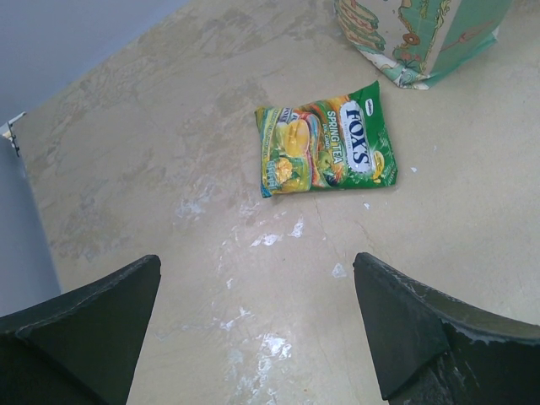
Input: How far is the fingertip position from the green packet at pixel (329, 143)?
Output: Around 28 cm.
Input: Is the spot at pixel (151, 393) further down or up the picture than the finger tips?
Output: Down.
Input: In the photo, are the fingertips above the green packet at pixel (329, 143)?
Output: No.
